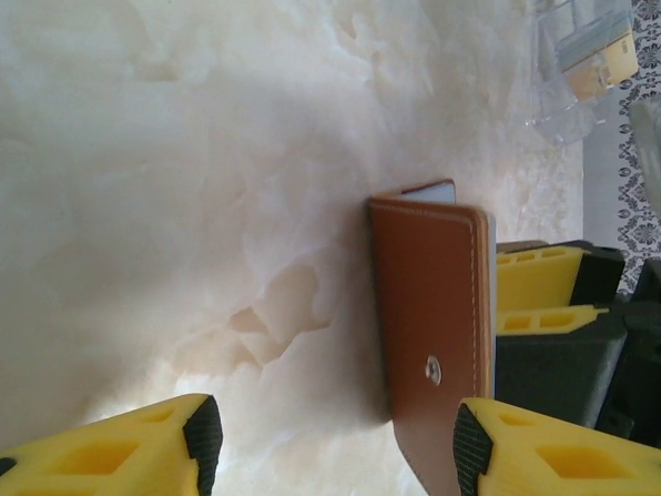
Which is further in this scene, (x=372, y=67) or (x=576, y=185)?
(x=576, y=185)

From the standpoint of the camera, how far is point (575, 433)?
0.07m

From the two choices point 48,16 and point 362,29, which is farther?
point 362,29

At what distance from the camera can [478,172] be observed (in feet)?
0.91

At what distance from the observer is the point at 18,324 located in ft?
0.28

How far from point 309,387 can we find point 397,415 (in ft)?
0.18

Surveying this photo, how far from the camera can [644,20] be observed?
570 mm

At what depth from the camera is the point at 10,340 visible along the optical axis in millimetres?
83

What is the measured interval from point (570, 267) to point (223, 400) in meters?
0.15

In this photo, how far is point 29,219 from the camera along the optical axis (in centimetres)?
8.6

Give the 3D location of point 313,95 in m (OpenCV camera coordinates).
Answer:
(-0.006, -0.052, 0.151)

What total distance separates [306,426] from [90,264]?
93 millimetres

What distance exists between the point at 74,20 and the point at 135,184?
1.40 inches

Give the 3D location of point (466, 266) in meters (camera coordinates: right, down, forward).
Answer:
(0.037, 0.005, 0.119)

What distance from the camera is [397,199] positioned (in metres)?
0.15

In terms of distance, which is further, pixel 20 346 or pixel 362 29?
pixel 362 29

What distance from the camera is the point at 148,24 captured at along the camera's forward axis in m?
0.10

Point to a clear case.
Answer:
(585,53)
